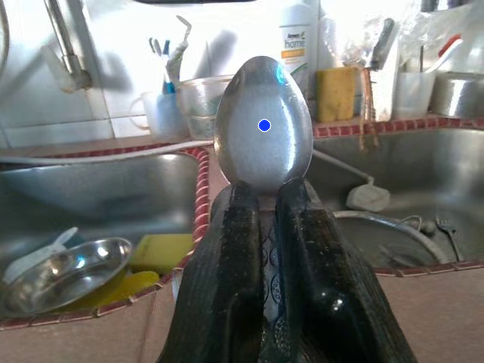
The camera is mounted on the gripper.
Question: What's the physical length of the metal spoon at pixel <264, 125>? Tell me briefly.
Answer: Probably 52 millimetres.

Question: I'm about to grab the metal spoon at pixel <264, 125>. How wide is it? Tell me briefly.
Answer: My estimate is 36 millimetres.

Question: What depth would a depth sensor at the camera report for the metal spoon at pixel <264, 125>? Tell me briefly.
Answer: The depth is 110 millimetres.

